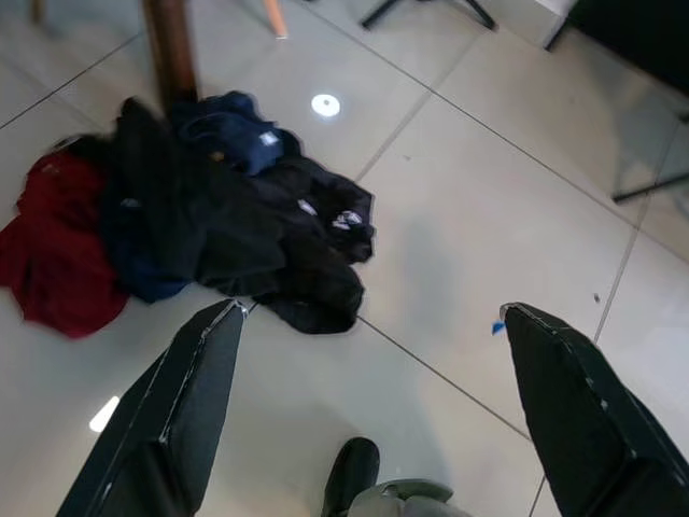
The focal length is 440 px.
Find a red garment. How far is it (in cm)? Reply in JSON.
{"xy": [82, 291], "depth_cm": 71.1}
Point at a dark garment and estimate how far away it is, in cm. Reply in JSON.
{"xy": [223, 128], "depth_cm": 75.7}
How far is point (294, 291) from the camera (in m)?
0.792
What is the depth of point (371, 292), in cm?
85.8
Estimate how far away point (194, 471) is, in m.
0.076
